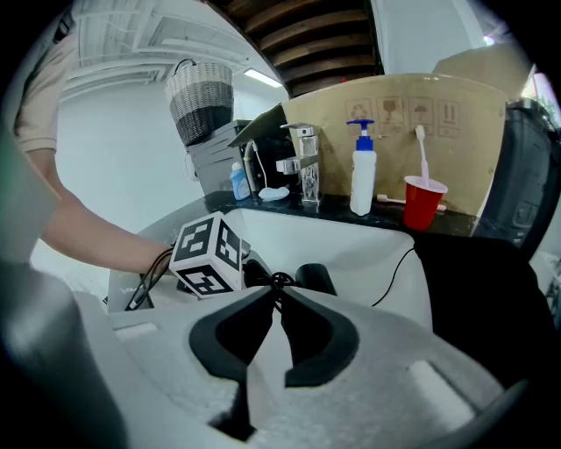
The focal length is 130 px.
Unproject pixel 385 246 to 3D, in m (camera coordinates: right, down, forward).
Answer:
(0.203, 0.047, 0.211)

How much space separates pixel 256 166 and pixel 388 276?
0.653 meters

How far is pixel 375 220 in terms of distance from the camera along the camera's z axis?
21.2 cm

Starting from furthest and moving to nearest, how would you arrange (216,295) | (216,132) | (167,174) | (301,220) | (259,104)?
(259,104)
(167,174)
(216,132)
(301,220)
(216,295)

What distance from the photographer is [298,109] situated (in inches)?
9.78

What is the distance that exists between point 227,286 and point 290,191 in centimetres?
31.8

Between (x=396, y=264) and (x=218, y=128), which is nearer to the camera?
(x=396, y=264)

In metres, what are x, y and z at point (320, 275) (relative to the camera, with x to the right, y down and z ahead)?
(0.079, 0.101, 0.232)

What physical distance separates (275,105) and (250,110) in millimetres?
2832

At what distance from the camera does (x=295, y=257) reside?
13.22 inches

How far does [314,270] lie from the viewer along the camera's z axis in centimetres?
24.4

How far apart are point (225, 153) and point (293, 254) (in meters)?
0.595

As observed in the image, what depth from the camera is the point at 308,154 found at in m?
0.247

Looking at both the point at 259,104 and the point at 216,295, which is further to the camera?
the point at 259,104

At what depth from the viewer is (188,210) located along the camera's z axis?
1.410ft

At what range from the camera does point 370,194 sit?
0.211 metres

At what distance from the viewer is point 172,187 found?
5.315ft
